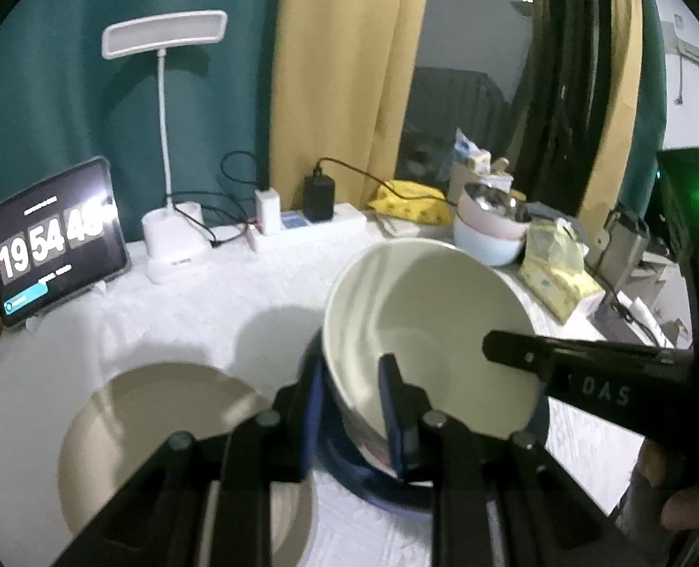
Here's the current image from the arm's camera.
camera range to point (191, 93) ... 303 mm
3D distance between the power strip at (313, 220) and the desk lamp at (176, 235) ... 211 mm
the tan plate at (150, 431) camera depth ... 175 mm
point (278, 269) observed depth ... 388 mm
depth to the desk lamp at (176, 235) ... 358 mm
